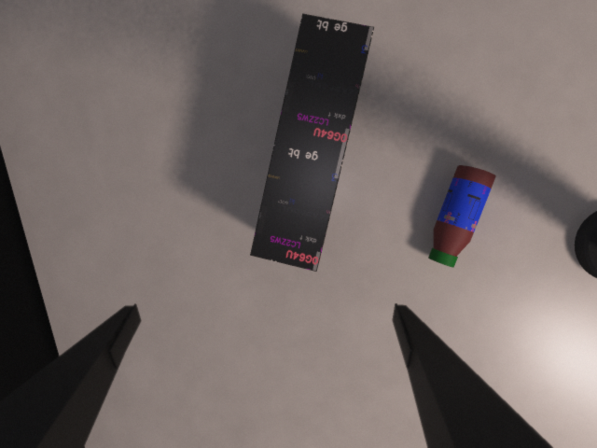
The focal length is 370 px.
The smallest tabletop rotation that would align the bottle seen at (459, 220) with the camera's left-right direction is 71 degrees.
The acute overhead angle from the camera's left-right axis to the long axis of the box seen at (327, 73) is 77 degrees.
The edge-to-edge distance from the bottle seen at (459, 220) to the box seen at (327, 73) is 12 cm.
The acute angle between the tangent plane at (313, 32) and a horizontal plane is 0 degrees.
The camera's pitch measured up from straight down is 7 degrees.
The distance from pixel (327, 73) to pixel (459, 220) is 21 cm.
